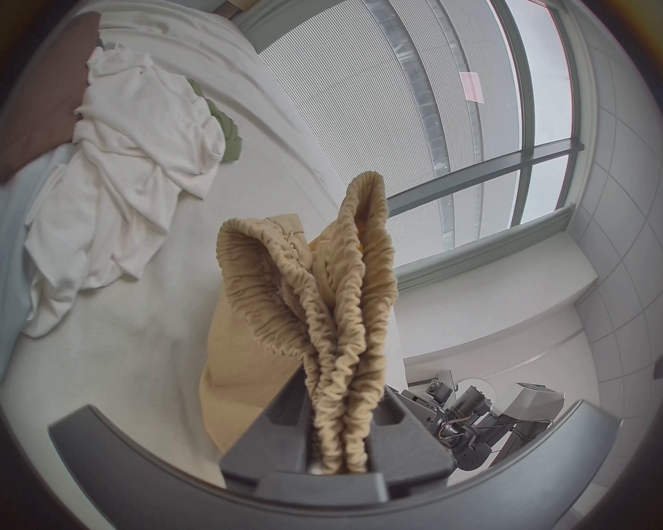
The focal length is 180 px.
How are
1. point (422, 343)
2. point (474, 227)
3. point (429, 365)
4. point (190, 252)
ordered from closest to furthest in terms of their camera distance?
point (190, 252), point (474, 227), point (422, 343), point (429, 365)

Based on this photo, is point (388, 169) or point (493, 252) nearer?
point (388, 169)

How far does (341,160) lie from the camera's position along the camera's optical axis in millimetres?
1085

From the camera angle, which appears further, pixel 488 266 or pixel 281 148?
pixel 488 266

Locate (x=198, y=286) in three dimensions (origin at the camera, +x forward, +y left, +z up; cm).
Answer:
(15.6, 13.5, -2.2)

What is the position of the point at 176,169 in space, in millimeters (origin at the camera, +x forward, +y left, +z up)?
(126, 150, 93)

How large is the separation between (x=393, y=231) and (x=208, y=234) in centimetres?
150.3

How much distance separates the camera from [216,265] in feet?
0.598

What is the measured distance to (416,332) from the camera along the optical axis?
1795 millimetres

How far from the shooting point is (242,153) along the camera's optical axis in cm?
26.7

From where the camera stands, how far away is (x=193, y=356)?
5.04 inches

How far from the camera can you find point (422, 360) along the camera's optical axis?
1.926m

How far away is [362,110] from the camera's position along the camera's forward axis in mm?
834

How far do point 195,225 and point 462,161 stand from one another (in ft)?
5.419

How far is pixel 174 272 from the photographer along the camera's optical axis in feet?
0.446

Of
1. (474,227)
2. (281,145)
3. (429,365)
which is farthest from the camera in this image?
(429,365)

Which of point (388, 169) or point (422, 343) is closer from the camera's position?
point (388, 169)

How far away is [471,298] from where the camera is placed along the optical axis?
161.1 cm

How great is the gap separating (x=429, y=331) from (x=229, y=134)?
7.084ft

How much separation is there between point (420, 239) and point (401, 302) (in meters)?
0.814

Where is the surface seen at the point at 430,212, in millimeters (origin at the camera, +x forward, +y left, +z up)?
(1325, -821, 441)

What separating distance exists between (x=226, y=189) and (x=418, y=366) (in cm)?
270.4

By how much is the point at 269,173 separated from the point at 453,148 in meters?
1.376
